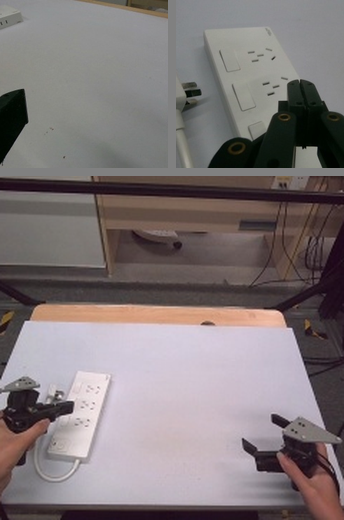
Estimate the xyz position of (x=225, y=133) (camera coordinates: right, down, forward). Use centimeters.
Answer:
(-3.2, 4.8, 15.2)

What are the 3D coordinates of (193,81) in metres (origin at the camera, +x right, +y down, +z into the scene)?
(-0.069, -0.003, 0.174)

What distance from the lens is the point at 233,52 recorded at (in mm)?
174

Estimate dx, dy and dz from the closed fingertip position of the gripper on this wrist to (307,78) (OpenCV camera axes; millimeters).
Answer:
(40, -15, 99)

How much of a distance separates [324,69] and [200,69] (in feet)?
0.569

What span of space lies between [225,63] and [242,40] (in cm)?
4.2

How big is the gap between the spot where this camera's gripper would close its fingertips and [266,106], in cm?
4.5

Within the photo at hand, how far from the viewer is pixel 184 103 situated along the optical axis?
135 mm

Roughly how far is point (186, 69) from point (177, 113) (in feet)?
0.212

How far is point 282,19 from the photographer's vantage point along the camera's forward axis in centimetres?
27.2

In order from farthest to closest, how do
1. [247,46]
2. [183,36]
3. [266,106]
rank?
1. [183,36]
2. [247,46]
3. [266,106]

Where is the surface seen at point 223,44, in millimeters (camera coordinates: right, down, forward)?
(-40, -44, 178)

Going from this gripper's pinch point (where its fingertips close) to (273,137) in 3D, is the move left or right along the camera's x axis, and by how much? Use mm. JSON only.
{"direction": "left", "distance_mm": 22}

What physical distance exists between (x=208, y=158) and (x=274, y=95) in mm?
81

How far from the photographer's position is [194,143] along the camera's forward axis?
0.144m

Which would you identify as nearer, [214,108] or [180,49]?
[214,108]

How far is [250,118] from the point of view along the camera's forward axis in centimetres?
13.9

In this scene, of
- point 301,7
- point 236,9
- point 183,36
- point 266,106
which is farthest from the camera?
point 301,7

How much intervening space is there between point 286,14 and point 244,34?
0.436 ft

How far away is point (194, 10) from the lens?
23.5 centimetres

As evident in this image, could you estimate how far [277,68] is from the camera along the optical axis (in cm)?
17.6

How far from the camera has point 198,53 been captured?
0.195m

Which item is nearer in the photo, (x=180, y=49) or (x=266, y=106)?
(x=266, y=106)

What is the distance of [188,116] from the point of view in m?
0.155

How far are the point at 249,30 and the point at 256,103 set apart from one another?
0.103 metres

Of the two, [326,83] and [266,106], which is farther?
[326,83]

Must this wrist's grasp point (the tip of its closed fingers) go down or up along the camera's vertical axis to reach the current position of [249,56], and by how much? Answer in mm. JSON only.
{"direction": "up", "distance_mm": 39}
